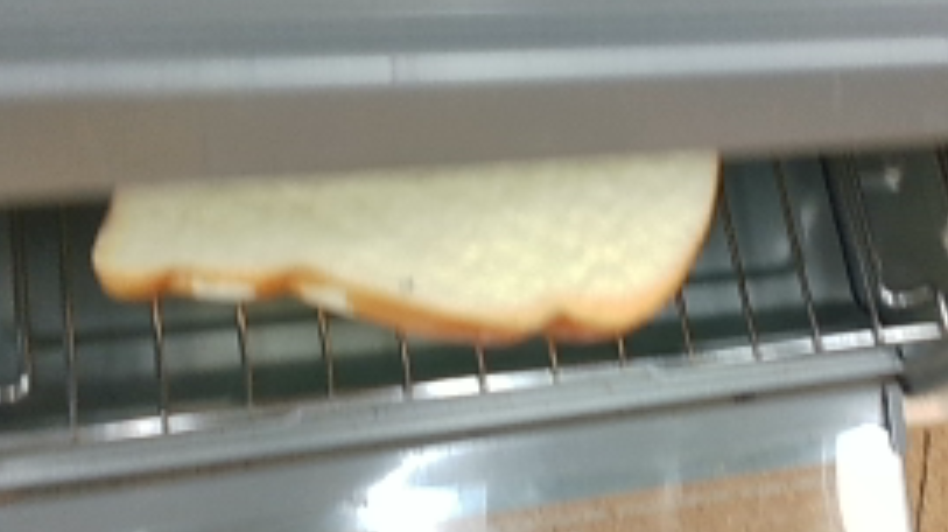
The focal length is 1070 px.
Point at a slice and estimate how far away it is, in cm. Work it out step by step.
Location: (568, 246)
Edge pixels: (100, 279), (700, 241)
Apparent span = √((700 − 100)² + (279 − 241)²) = 601 px
True span ≈ 13.3 cm
Depth = focal length × true span ÷ apparent span = 1070 × 13.3 ÷ 601 = 23.7 cm
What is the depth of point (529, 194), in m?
0.246
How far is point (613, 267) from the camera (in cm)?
24.6
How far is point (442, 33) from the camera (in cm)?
15.2
